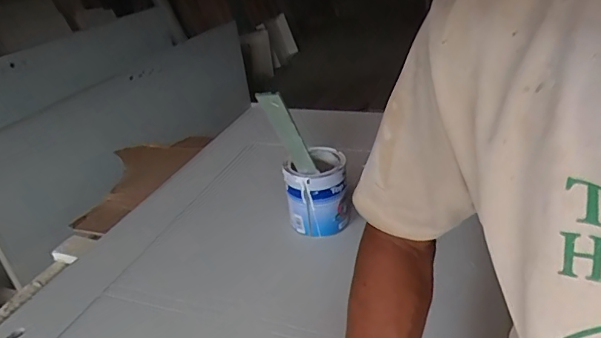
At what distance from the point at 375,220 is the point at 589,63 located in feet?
0.843

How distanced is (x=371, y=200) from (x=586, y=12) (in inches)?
9.87

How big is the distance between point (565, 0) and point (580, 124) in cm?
6.4

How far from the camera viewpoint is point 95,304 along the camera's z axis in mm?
717

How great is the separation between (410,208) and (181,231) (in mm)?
605

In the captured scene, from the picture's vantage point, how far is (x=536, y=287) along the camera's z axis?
270 mm

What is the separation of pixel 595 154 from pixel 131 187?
1054mm

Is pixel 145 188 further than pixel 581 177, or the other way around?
pixel 145 188

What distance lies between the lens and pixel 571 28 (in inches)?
8.89

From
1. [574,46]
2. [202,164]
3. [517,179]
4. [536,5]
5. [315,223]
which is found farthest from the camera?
[202,164]

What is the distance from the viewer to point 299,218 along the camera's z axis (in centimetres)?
79.8

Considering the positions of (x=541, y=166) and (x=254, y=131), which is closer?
(x=541, y=166)

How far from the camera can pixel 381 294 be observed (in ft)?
1.434

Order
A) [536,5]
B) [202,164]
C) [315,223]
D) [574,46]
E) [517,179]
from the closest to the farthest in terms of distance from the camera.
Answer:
[574,46], [536,5], [517,179], [315,223], [202,164]

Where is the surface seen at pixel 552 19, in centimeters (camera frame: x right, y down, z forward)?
(13.1, -7.8, 23.6)

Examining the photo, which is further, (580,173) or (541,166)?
(541,166)

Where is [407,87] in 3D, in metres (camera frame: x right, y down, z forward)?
(0.084, -0.064, 0.358)

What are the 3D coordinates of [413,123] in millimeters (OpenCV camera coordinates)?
(89, -36, 359)

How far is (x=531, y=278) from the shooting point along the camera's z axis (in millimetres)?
274

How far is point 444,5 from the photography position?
0.296 m

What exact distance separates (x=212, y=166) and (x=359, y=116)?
1.894ft

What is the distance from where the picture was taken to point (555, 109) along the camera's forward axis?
0.778ft

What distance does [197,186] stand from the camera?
983mm
